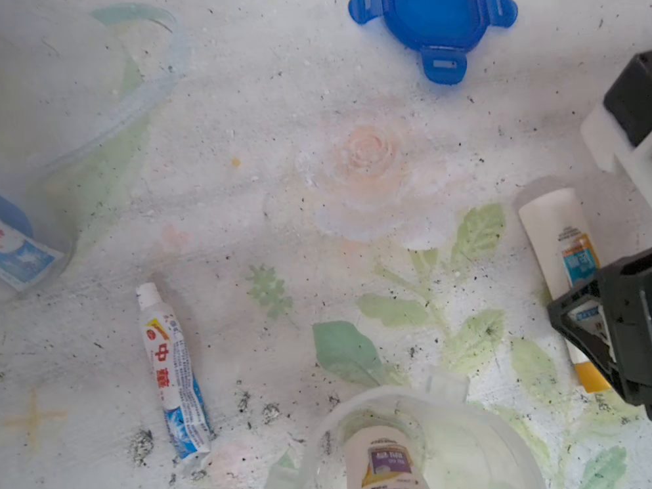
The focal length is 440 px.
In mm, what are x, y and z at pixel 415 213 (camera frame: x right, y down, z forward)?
(62, -19, 297)

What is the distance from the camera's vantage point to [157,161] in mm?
309

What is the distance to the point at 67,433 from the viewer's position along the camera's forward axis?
0.259 metres

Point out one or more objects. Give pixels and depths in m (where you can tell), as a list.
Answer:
- white-blue tube (173,369): 0.251 m
- clear cup (523,481)

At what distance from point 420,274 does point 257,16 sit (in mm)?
212

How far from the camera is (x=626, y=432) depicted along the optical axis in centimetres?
25.0

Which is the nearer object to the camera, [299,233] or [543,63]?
[299,233]

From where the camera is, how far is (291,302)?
0.916 ft

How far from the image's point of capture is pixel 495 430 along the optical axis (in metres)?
0.252

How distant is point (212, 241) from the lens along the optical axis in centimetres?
29.2

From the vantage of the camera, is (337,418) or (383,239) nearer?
(337,418)

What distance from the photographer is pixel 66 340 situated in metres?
0.275

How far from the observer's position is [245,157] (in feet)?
1.016

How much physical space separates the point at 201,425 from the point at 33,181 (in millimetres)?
178

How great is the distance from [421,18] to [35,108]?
267 millimetres

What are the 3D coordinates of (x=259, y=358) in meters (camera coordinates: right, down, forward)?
(-0.038, 0.065, 0.269)

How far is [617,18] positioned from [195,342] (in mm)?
399

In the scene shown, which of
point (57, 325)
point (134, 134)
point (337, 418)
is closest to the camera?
point (337, 418)
